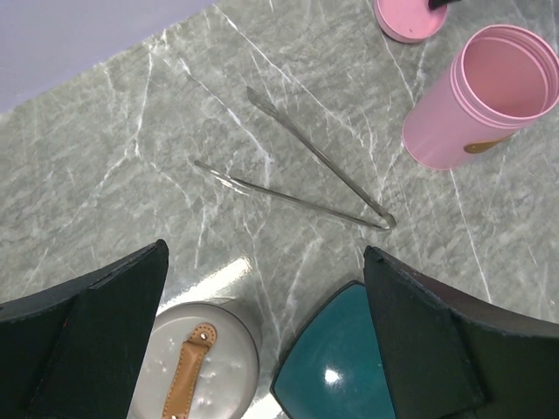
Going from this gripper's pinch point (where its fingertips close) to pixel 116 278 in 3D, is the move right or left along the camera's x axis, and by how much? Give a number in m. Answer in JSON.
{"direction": "left", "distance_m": 0.044}

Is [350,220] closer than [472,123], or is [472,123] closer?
[472,123]

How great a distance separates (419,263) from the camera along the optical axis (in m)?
0.45

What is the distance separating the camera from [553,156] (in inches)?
19.14

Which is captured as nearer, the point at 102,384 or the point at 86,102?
the point at 102,384

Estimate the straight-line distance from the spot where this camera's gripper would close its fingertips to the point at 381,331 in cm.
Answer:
5.6

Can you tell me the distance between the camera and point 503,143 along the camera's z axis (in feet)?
1.60

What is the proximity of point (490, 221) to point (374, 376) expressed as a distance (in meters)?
0.26

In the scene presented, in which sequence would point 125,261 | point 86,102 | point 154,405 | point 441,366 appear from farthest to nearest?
point 86,102 → point 154,405 → point 125,261 → point 441,366

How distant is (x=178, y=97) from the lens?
0.49m

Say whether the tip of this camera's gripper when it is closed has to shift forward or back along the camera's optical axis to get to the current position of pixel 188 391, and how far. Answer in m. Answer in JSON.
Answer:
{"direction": "forward", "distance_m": 0.109}

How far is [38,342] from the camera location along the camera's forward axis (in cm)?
7.1

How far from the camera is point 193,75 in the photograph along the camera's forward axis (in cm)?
50.1

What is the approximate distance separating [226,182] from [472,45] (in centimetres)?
32.7

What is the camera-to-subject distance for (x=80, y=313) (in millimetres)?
86

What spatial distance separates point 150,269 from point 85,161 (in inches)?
16.31

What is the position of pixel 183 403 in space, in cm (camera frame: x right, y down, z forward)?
(-7.2, 14.6, 25.8)

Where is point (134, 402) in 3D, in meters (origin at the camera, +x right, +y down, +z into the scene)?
(-0.111, 0.148, 0.261)

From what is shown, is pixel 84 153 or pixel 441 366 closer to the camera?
pixel 441 366

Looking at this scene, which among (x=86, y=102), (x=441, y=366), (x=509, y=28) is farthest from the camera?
(x=86, y=102)

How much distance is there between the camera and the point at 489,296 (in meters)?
0.44

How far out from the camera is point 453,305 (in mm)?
83

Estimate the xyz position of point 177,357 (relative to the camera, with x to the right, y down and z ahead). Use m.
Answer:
(-0.079, 0.114, 0.266)

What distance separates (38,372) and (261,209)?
39.4 cm

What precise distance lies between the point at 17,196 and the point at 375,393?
529 mm

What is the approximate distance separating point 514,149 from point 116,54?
0.60 meters

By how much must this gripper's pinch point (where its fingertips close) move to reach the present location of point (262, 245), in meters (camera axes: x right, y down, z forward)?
(-0.015, 0.027, 0.303)
